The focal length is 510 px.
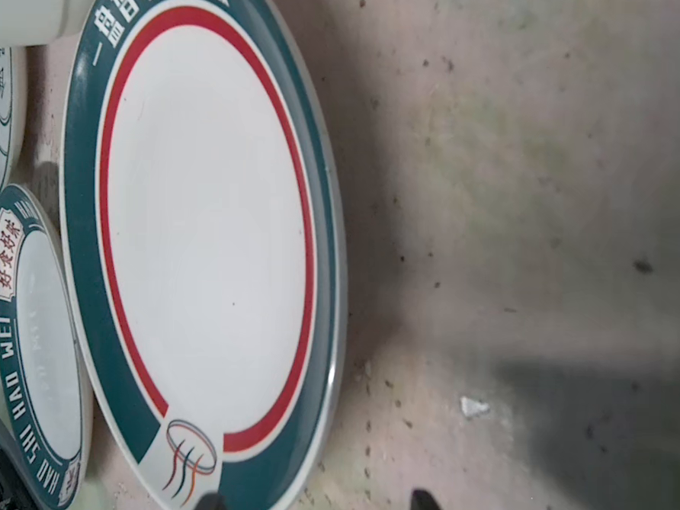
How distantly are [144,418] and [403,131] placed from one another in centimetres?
15.5

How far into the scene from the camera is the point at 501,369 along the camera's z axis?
110 millimetres

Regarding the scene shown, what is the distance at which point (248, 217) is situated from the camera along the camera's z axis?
0.15m

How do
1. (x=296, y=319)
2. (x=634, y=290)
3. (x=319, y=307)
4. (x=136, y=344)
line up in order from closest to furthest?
1. (x=634, y=290)
2. (x=319, y=307)
3. (x=296, y=319)
4. (x=136, y=344)

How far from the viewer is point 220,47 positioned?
5.84 inches

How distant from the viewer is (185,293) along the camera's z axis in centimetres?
18.7

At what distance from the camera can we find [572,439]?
0.333 feet

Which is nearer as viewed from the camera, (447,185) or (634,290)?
(634,290)

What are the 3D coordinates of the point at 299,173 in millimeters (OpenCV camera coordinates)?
(-10, -19, 127)

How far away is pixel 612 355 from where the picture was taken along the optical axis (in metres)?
0.10

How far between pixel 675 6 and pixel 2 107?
388 millimetres

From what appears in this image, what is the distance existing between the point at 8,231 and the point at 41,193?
41 mm

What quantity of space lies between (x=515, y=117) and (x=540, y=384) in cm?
4.8

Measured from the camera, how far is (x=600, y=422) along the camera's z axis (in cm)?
9.8

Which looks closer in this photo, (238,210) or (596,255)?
(596,255)

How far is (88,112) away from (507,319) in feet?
0.61

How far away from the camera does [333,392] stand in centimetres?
11.4

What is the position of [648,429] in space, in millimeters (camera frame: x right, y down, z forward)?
(52, 27, 93)

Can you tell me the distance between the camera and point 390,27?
0.12m

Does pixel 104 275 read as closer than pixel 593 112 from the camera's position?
No

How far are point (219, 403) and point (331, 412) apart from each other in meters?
0.07

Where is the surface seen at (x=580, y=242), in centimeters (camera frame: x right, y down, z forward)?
(4.3, -0.2, 9.6)

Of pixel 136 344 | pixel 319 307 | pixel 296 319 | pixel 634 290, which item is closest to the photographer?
pixel 634 290
